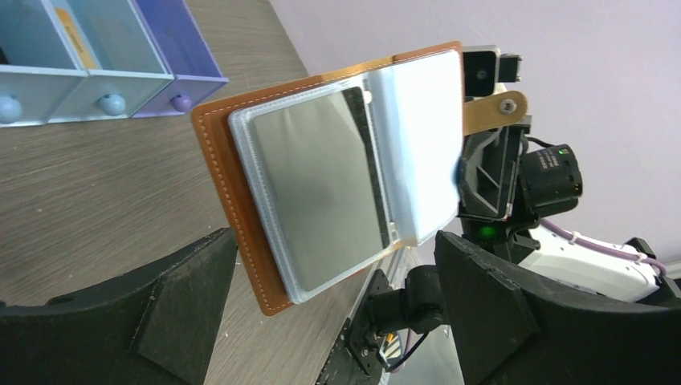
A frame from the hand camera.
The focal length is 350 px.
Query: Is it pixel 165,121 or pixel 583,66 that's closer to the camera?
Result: Pixel 165,121
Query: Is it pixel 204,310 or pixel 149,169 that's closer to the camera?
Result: Pixel 204,310
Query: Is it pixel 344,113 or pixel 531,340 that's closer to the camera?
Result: Pixel 531,340
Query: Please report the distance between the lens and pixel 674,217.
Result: 65.5 centimeters
